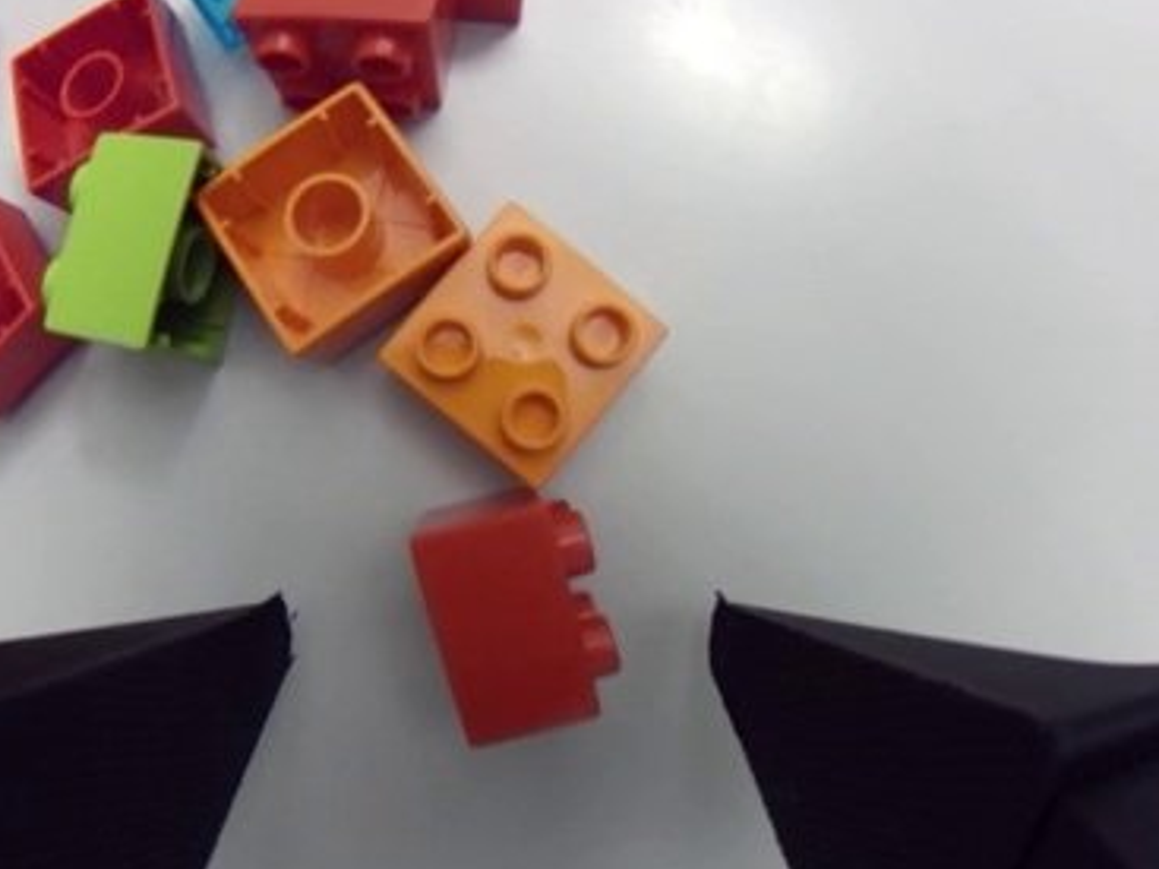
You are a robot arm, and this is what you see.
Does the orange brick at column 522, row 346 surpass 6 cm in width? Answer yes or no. No
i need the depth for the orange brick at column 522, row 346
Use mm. 105 mm
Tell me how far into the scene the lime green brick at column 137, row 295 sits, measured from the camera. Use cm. 9.1 cm
